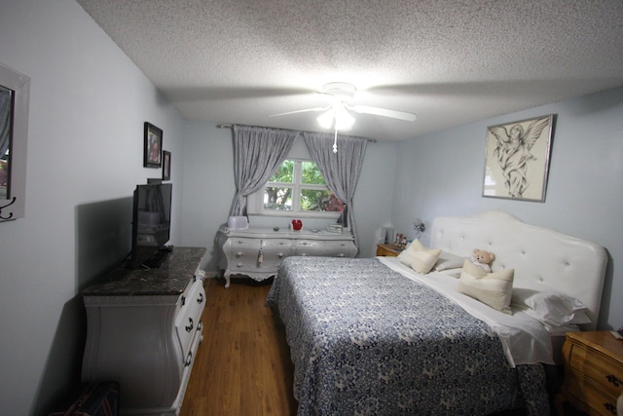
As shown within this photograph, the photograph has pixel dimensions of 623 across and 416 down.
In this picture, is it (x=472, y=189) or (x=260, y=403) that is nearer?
(x=260, y=403)

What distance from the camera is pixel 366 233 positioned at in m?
4.95

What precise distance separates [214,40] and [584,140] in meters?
2.79

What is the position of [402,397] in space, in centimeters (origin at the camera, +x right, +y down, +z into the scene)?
(54, 111, 171)

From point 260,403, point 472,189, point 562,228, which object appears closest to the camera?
point 260,403

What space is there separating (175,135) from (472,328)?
369 cm

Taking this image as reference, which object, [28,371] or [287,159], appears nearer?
[28,371]

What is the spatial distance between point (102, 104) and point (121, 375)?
1.59 metres

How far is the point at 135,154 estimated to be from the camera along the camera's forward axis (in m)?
2.34

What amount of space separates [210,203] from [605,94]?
4.38 metres

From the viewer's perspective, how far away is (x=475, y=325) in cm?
190

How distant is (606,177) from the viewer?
210cm

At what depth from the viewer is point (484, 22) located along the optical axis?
142 centimetres

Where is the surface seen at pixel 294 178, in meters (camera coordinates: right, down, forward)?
(-0.28, -0.47, 4.71)

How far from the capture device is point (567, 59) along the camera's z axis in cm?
172

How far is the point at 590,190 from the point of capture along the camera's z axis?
7.20ft

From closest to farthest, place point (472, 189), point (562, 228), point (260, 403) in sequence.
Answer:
point (260, 403) → point (562, 228) → point (472, 189)

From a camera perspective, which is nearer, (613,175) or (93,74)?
(93,74)

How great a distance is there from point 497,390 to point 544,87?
2.15 metres

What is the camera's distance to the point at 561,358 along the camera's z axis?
6.77 feet

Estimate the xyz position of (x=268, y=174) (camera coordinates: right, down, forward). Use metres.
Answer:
(-0.66, -0.50, 4.42)

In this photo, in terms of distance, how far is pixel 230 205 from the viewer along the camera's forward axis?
14.6ft

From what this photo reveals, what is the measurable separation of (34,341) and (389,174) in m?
4.62
